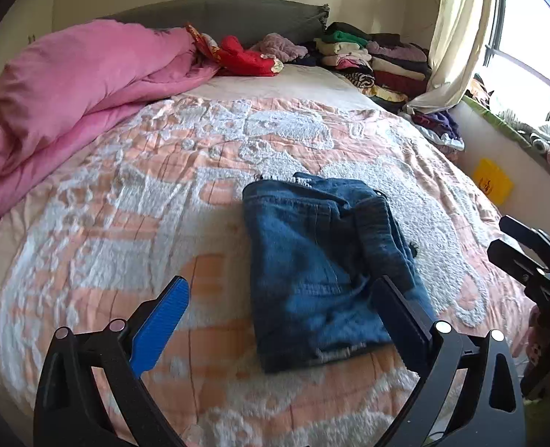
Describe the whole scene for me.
A dark blue denim garment lies on a bed covered with a peach-and-white patterned sheet. A bunched pink blanket is on the left, and stacks of folded clothes sit at the far right corner near a curtain and a bright window. Black gripper parts with blue pads reach in from the bottom of the view.
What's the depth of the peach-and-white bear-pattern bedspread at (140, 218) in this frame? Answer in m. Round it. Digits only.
0.24
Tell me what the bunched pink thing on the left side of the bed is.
It looks like a pink blanket or comforter.
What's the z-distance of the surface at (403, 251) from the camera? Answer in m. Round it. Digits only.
0.18
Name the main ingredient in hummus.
Chickpeas
